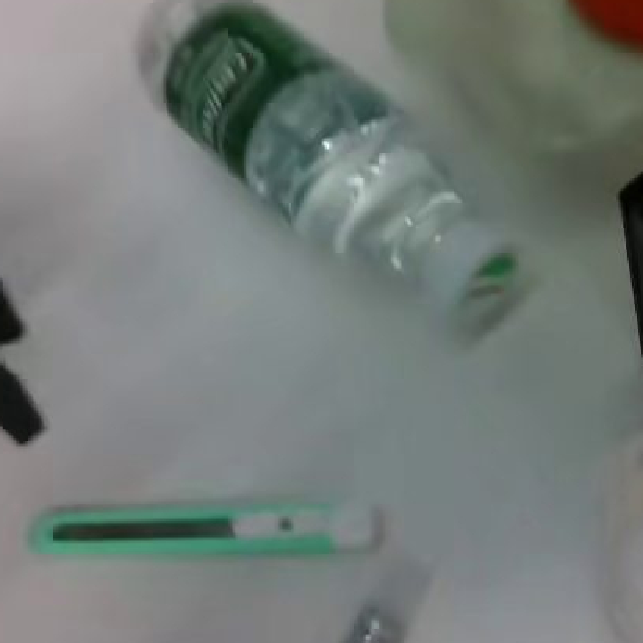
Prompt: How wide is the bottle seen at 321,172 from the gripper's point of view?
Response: It's about 5.8 cm across.

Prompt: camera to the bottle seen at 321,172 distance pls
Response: The depth is 32.9 cm.

